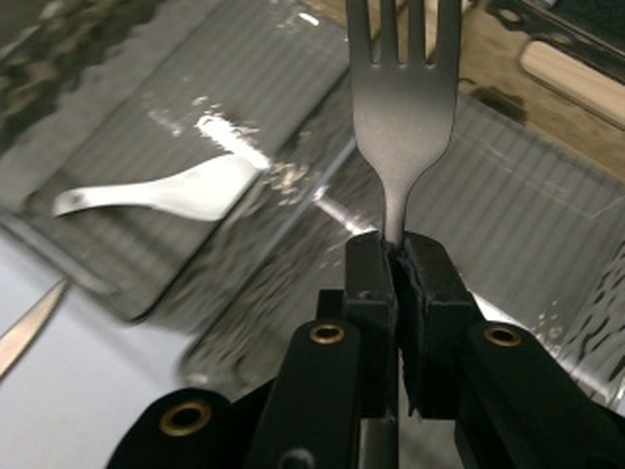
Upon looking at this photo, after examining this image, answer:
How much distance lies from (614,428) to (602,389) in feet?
0.534

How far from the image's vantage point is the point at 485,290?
0.817 feet

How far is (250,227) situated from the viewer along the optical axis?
0.274m

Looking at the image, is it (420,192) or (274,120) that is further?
(274,120)

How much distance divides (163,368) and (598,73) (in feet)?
0.996

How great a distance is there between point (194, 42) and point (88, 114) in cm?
9.2

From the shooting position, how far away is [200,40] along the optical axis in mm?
324

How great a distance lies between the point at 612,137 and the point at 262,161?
0.734 ft

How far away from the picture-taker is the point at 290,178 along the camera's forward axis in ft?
0.927

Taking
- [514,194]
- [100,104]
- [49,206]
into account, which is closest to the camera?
[514,194]

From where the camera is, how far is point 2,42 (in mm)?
335

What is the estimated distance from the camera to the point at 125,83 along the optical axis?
1.041ft

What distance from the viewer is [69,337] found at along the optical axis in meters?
0.264

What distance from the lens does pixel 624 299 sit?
20.5 cm

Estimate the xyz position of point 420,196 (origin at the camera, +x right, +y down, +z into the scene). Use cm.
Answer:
(7.1, -2.5, 27.1)

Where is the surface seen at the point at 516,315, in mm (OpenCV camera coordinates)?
(122, 48, 243)

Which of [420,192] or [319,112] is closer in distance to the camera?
[420,192]

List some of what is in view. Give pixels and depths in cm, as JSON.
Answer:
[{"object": "silver metal fork", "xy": [401, 108], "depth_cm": 8.4}, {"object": "soup spoon", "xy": [163, 192], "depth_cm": 27.7}]
